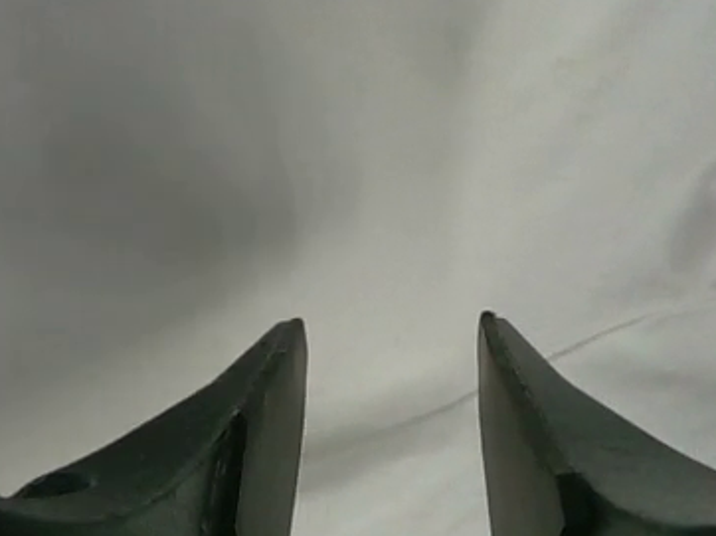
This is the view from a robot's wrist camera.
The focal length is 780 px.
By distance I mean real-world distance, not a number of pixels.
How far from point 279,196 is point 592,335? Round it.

12 cm

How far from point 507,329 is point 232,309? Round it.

7 cm

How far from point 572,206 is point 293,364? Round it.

12 cm

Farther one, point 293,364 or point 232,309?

point 232,309

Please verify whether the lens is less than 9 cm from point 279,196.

nope

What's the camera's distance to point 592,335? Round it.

25 cm

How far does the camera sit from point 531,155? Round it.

20 cm

